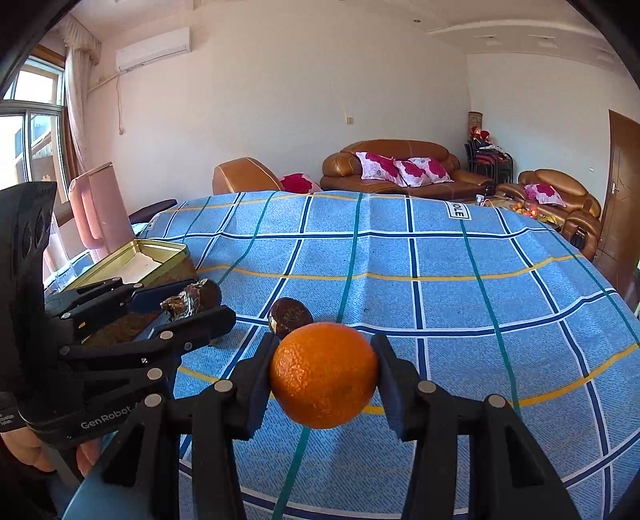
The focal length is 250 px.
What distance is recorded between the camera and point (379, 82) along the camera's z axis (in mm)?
2315

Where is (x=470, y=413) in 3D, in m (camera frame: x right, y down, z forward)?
(0.049, 0.046, 0.061)

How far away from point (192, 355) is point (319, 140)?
109.12 inches

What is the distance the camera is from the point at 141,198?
195.0cm

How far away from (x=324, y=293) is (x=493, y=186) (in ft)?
11.43

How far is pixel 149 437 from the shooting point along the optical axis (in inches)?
1.74

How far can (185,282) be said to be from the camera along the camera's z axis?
0.521 feet

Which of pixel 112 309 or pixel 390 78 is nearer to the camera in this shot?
pixel 112 309

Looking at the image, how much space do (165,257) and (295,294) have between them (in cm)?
24.4

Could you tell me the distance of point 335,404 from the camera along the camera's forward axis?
0.271ft

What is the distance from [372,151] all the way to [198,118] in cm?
191.6

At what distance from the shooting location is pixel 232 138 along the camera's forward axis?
2096 millimetres

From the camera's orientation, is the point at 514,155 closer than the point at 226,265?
No

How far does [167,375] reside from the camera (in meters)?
0.08

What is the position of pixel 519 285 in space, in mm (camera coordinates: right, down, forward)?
(221, 11, 211)

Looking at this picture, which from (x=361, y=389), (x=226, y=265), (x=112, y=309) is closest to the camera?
(x=361, y=389)

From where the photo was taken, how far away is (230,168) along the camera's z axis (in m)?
1.33
